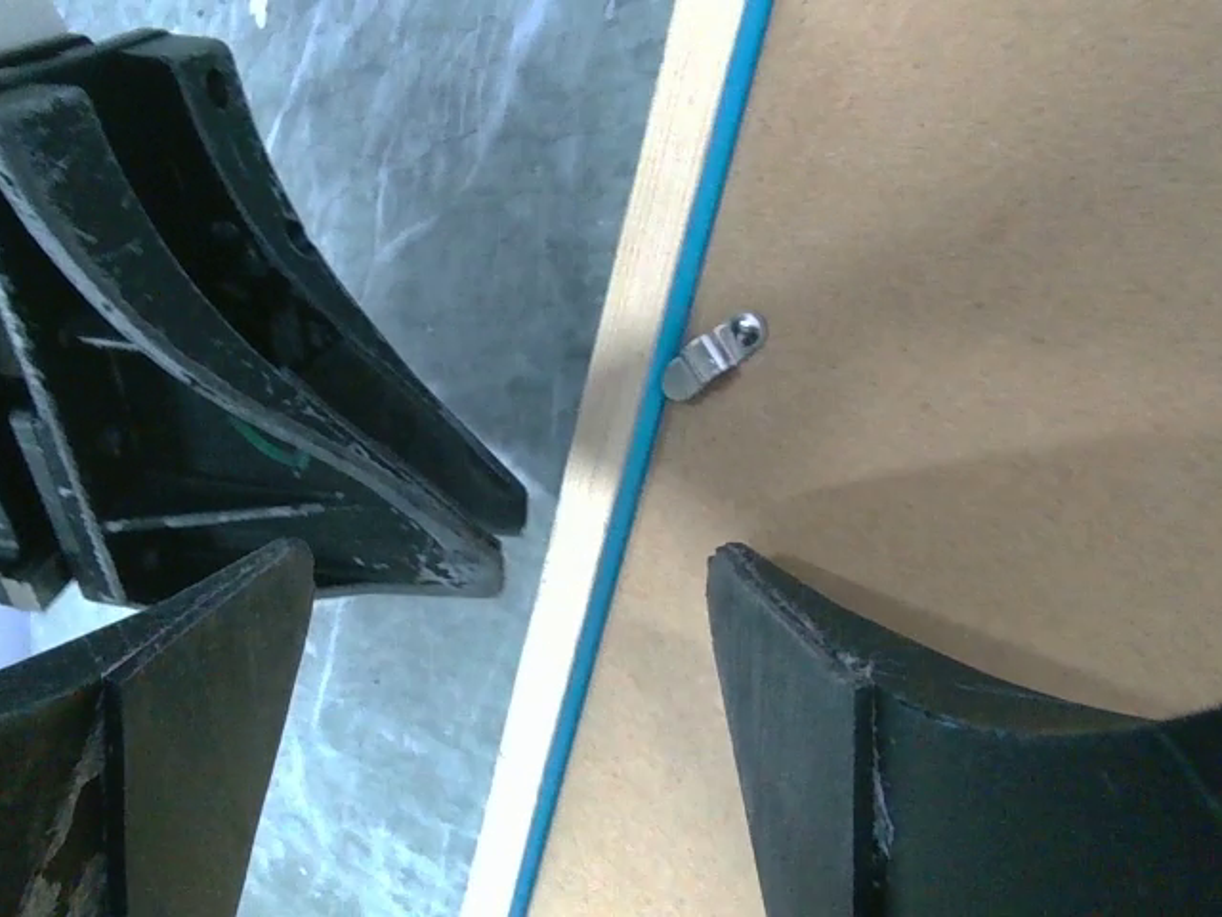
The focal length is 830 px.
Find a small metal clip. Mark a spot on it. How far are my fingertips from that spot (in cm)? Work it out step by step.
Where the fingertips would meet: pixel (510, 559), depth ≈ 14.9 cm
Small metal clip: pixel (732, 342), depth ≈ 15.4 cm
Forward = object depth − fingertip depth = 15.4 − 14.9 = 0.5 cm
Right of the fingertips ≈ 4.1 cm
Down from the fingertips ≈ -3.9 cm
Straight-line distance = √(forward² + right² + down²) = √(0.5² + 4.1² + (-3.9)²) = 5.7 cm
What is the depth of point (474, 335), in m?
0.219
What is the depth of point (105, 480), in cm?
15.6
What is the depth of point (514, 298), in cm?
20.8
